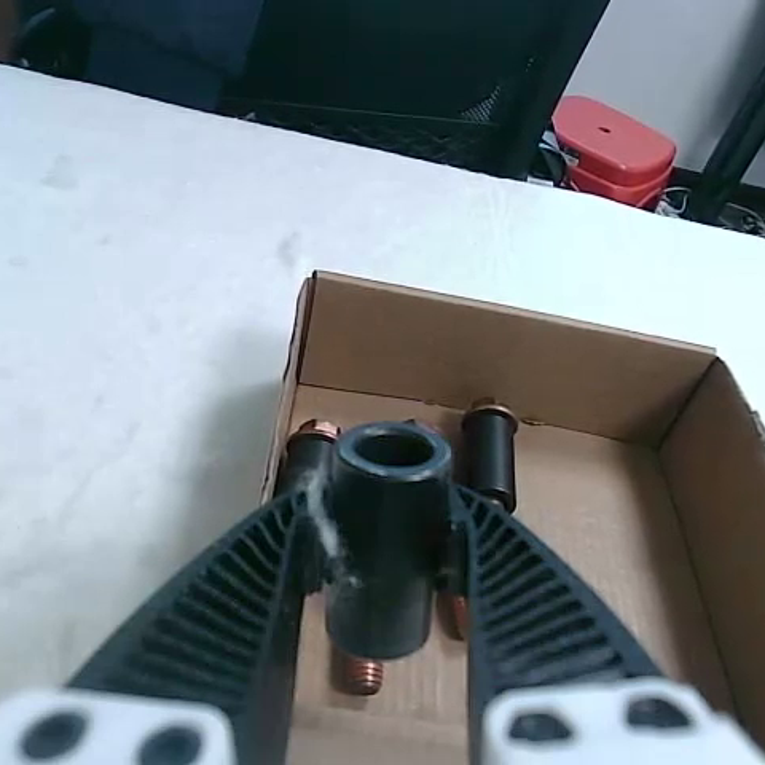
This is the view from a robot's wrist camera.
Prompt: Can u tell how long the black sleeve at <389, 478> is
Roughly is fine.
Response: About 0.04 m.

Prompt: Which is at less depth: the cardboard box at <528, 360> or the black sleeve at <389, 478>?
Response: The black sleeve.

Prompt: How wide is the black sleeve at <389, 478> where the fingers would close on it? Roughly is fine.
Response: About 0.02 m.

